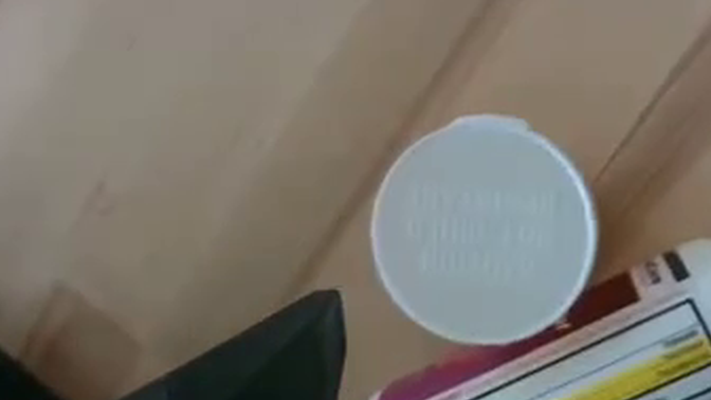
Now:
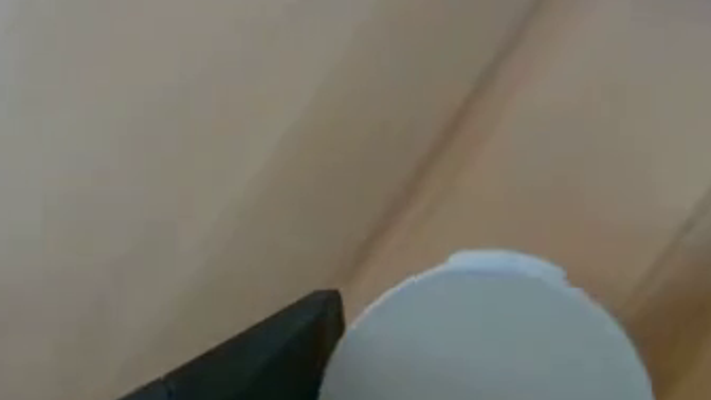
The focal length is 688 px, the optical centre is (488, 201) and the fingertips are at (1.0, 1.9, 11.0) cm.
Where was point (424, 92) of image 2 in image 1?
[439, 16]
